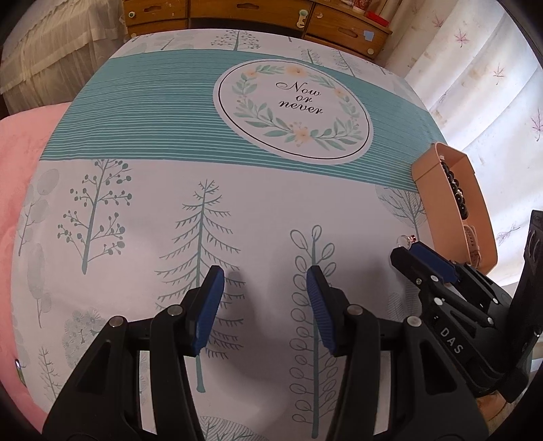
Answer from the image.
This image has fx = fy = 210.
The surface at (x=181, y=258) lies at a distance from the surface at (x=111, y=97) of about 23.8 cm.
The surface at (x=343, y=259) lies at a distance from the surface at (x=240, y=180) of about 10.6 cm.
The surface at (x=157, y=89) lies at a distance from the surface at (x=423, y=105) of about 52.2 cm.
From where the picture was taken, the surface at (x=343, y=259) is about 15.8 cm away.
The camera is separated from the surface at (x=423, y=105) by 33.0 cm.
